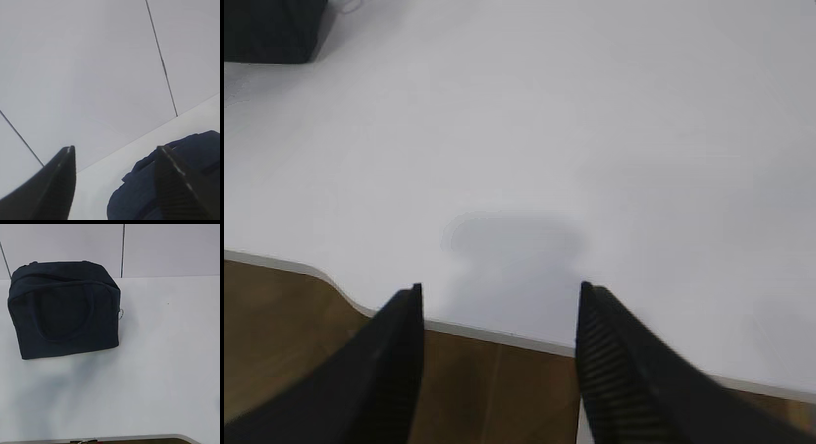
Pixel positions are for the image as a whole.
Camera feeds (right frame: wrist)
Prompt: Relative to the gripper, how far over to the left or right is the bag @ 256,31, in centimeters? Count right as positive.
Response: -21.8

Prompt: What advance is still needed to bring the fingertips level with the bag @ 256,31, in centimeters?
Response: 38.9

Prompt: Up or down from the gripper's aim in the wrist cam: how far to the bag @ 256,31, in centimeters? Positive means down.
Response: -4.5

